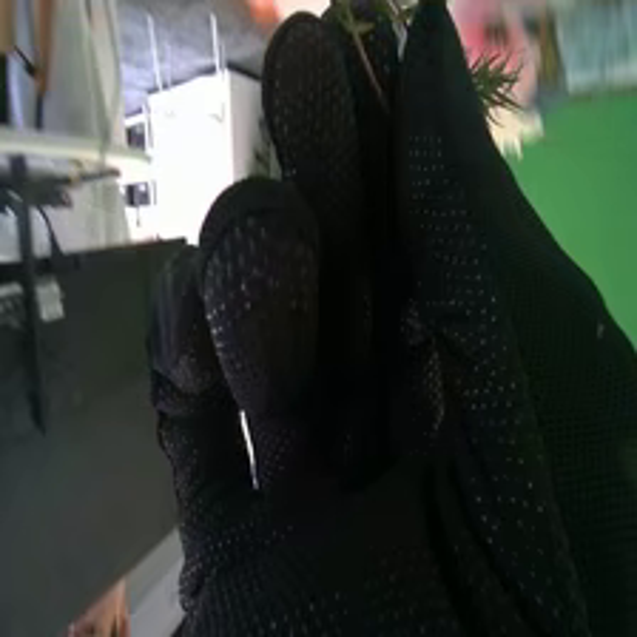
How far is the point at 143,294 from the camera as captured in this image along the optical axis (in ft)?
2.112

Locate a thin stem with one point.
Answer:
(371, 61)
